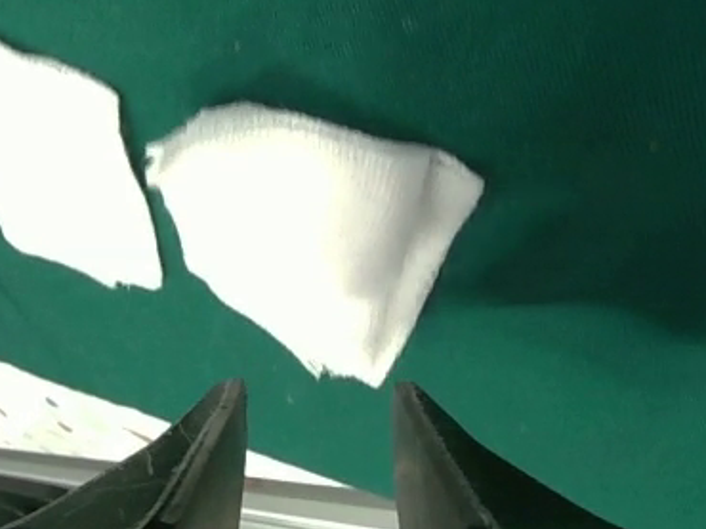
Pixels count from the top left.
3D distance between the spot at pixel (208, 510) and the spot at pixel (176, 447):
0.4 in
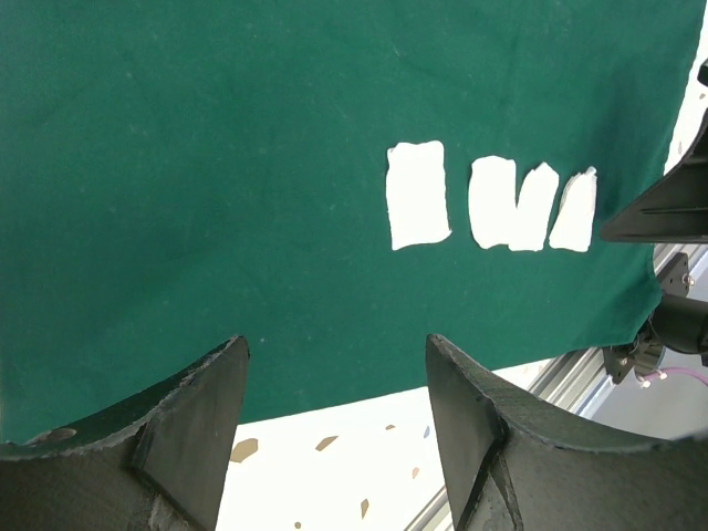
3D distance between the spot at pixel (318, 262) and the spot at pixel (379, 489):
7.5 in
